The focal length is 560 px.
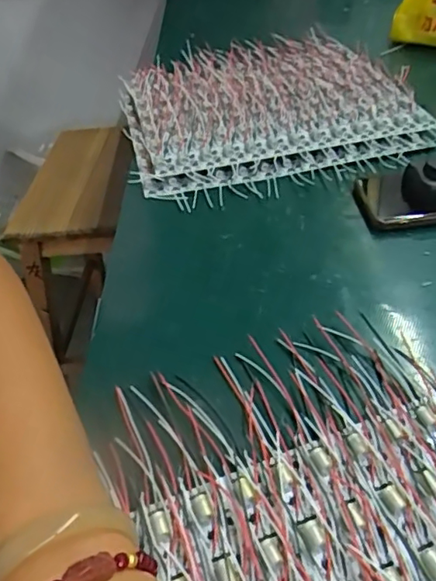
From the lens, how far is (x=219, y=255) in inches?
17.60

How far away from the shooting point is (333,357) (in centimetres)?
35.5

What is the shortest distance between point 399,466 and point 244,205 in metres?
0.278

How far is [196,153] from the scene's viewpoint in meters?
0.545

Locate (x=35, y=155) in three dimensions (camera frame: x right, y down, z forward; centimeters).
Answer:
(-46.5, -34.5, 146.5)

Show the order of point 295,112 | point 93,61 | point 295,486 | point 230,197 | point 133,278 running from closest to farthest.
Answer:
point 295,486, point 133,278, point 230,197, point 295,112, point 93,61

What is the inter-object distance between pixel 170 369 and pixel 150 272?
9.7 centimetres

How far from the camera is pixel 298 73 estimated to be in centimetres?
65.8

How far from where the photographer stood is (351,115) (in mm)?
574

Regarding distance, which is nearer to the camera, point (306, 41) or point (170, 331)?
point (170, 331)

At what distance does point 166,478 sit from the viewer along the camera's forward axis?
0.299 meters

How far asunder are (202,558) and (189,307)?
178mm

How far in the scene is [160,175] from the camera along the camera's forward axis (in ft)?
1.729

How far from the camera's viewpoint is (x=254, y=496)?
287 millimetres

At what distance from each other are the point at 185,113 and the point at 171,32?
655 millimetres

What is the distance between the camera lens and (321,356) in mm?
356

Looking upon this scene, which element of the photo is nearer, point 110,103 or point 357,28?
point 357,28

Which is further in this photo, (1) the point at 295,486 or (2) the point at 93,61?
(2) the point at 93,61

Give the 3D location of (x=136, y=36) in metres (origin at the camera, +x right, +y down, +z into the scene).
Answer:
(-0.173, -0.541, 1.209)

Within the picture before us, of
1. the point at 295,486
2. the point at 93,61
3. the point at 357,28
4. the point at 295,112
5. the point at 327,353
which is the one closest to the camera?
the point at 295,486

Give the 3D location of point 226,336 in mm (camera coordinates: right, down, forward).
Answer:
(6, 31, 377)

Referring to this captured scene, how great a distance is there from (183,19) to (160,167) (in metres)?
0.715

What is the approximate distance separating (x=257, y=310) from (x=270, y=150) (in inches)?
8.34
